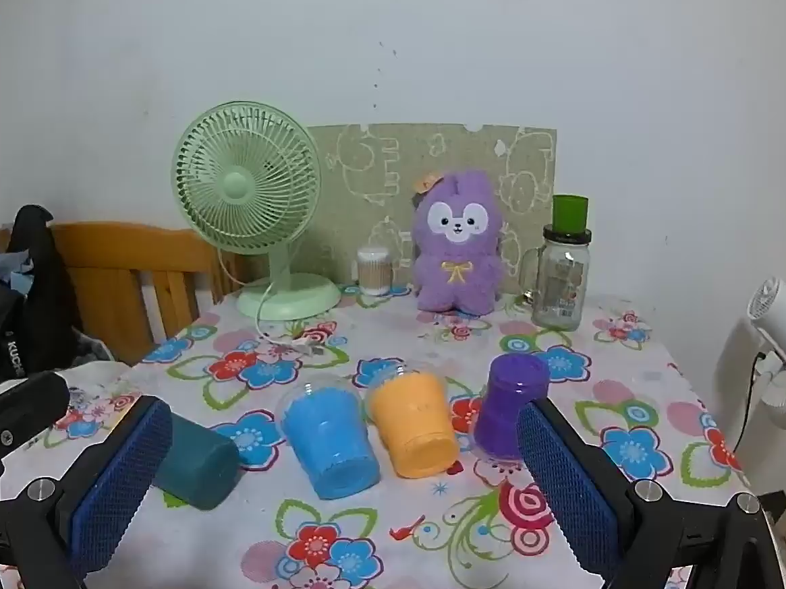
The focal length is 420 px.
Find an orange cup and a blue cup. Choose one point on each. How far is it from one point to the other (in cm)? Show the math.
Orange cup: pixel (415, 428), depth ≈ 30.5 cm
Blue cup: pixel (330, 445), depth ≈ 29.0 cm
Offset in the image plane ≈ 6.5 cm
Depth offset = 30.5 − 29.0 = 1.5 cm
Total distance = √(offset in the image plane² + depth offset²) = √(6.5² + 1.5²) = 6.7 cm
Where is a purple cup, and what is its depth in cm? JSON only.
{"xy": [509, 404], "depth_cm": 30.7}
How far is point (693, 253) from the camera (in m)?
0.56
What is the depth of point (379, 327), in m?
0.59
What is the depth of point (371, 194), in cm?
70.4
